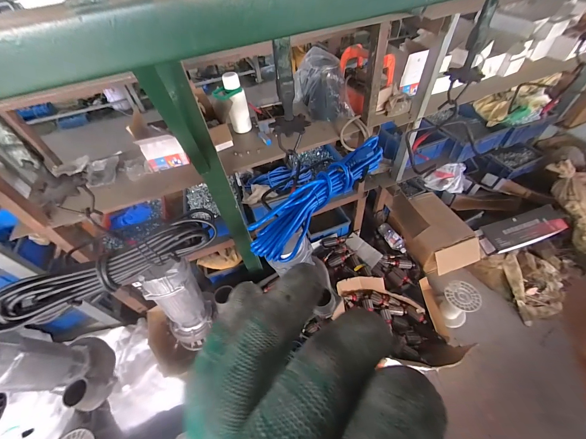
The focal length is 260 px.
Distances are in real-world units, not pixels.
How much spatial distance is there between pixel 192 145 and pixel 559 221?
214.7 centimetres

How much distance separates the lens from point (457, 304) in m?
1.397

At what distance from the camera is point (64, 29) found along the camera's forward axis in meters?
0.275

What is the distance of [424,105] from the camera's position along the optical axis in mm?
1178

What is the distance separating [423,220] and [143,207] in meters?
1.559

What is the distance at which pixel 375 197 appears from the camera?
1731 millimetres

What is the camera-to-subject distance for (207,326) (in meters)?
0.889

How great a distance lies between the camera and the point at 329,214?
1.693 metres

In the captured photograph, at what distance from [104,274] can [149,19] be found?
1.325ft

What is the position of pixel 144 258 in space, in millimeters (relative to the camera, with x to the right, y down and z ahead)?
(-273, 71, 477)

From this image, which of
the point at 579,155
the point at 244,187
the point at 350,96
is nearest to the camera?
the point at 350,96

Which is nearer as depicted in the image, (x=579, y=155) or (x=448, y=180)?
(x=448, y=180)

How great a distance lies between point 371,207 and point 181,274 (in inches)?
54.96

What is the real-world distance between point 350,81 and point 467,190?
1261mm

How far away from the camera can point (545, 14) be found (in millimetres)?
1406

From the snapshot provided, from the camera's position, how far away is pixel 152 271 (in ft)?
2.159

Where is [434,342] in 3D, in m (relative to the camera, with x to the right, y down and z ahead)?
(0.773, 0.672, 1.415)

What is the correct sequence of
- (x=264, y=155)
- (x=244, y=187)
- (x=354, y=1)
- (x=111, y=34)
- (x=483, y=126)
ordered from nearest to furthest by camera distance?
1. (x=111, y=34)
2. (x=354, y=1)
3. (x=264, y=155)
4. (x=244, y=187)
5. (x=483, y=126)

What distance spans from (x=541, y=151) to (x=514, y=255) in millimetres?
1140

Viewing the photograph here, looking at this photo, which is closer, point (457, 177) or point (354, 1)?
point (354, 1)

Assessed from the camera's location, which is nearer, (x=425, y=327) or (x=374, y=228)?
(x=425, y=327)

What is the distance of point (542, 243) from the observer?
1.616 meters

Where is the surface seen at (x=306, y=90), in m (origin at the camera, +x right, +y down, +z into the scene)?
(0.064, -0.617, 1.236)
